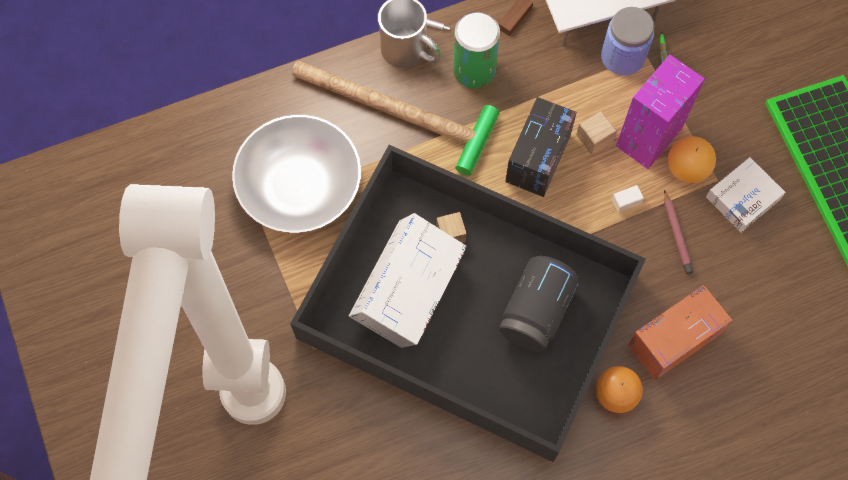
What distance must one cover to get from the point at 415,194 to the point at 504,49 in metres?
0.28

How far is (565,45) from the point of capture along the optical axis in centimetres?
182.1

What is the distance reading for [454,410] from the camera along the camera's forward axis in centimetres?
159.0

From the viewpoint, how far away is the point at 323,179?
1738mm

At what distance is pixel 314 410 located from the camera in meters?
1.62

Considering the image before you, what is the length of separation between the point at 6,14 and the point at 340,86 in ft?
4.44

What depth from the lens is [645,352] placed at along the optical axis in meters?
1.60

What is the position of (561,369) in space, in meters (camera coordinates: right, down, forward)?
(0.193, 0.182, 1.635)

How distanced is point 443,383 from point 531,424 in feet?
0.44

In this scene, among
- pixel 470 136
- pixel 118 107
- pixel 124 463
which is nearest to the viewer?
pixel 124 463

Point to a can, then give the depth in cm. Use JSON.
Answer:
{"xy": [476, 50], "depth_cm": 168.5}

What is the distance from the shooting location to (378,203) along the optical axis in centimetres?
172.5

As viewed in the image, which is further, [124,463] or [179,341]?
[179,341]

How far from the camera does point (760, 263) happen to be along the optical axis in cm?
169.4

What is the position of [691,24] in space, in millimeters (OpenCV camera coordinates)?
(422, -340, 1835)

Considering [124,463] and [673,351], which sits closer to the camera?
[124,463]

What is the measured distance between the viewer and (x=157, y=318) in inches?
41.95

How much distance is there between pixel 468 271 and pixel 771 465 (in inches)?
19.57
